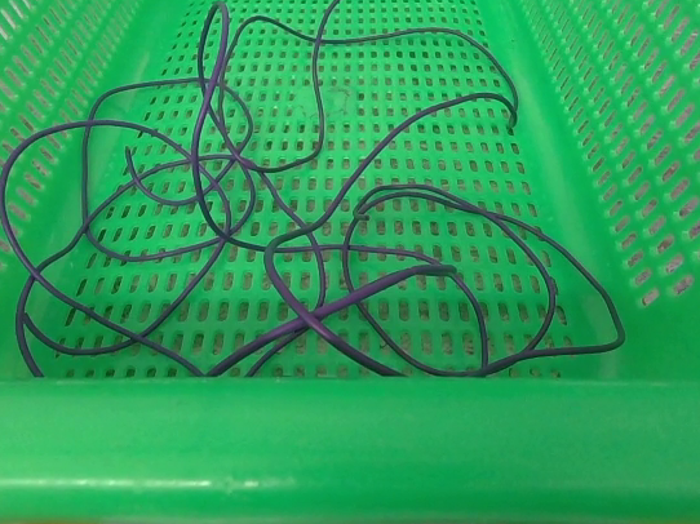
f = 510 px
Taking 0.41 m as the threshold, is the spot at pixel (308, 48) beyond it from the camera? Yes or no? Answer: no
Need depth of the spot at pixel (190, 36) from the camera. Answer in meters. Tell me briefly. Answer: Approximately 0.275 m.
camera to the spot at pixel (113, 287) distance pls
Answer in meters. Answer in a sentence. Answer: The spot at pixel (113, 287) sits about 0.180 m away.
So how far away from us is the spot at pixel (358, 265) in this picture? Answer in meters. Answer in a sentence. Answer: The depth is 0.183 m.
